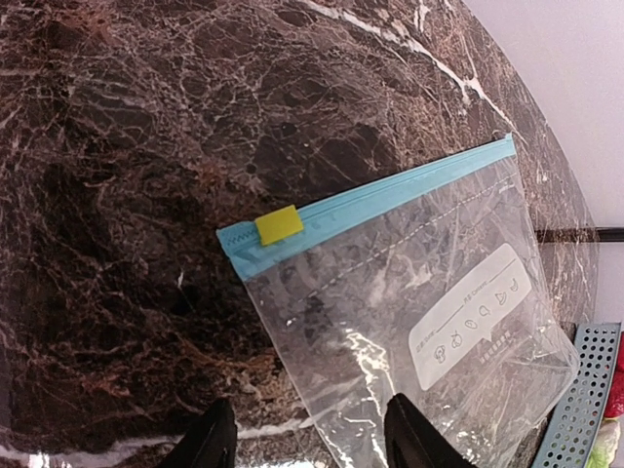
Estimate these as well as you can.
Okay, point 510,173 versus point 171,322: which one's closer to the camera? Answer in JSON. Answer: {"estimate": "point 171,322"}
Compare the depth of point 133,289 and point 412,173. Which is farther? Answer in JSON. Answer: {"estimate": "point 412,173"}
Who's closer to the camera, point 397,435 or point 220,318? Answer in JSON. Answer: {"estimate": "point 397,435"}
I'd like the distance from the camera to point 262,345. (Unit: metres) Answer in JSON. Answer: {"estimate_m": 0.107}
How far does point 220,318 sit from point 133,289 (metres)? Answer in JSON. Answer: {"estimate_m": 0.028}
